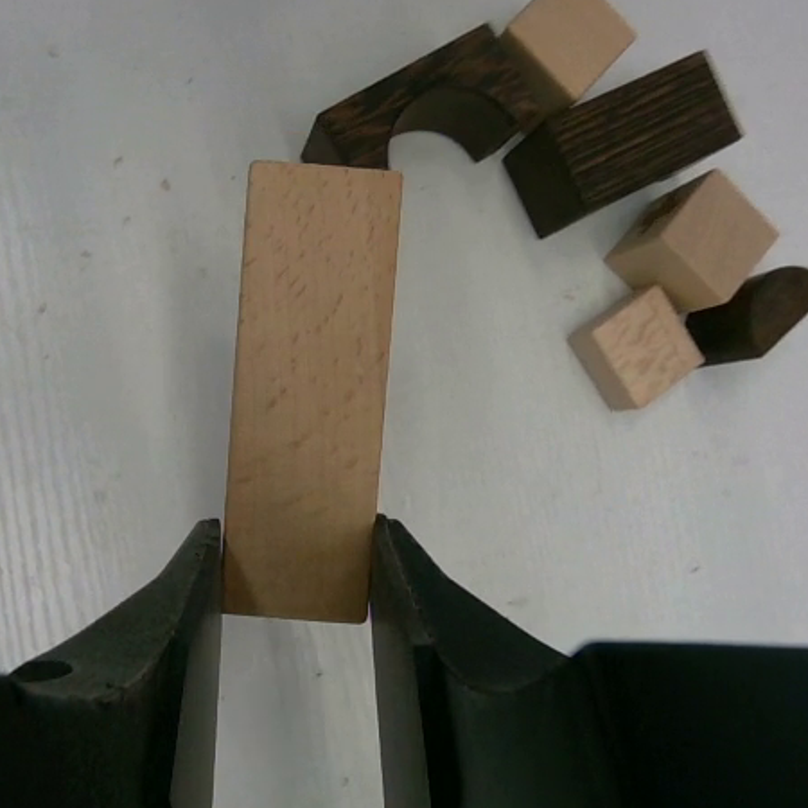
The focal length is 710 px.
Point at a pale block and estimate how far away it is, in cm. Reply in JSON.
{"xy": [638, 351], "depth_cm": 21.9}
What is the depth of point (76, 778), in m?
0.050
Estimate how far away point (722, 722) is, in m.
0.033
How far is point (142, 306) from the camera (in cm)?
20.5
